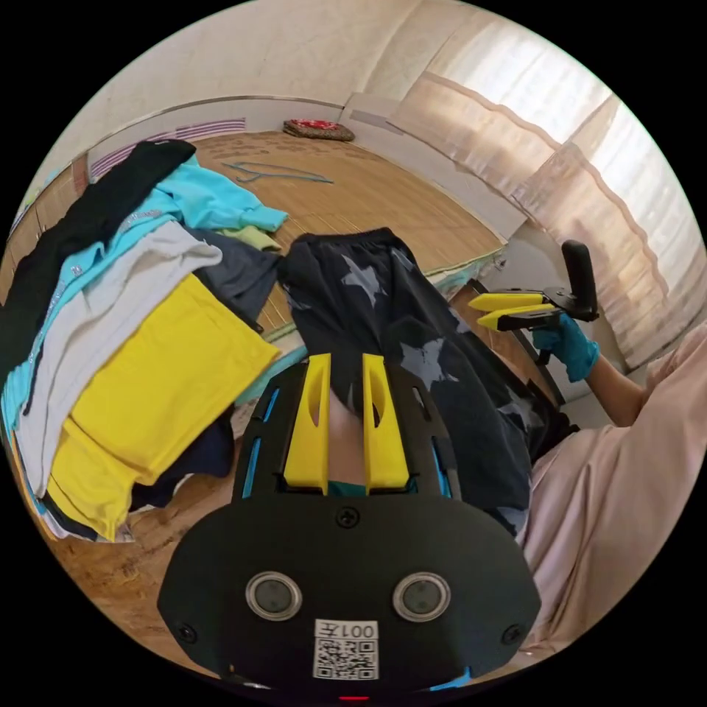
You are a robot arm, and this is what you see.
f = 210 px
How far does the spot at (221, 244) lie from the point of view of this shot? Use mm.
roughly 256 mm
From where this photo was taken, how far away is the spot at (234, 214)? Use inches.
roughly 10.6 in
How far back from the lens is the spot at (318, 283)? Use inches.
roughly 9.7 in
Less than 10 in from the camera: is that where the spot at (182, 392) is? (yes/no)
yes
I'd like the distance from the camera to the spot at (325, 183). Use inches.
roughly 21.2 in
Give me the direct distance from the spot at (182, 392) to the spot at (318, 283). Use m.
roughly 0.199 m
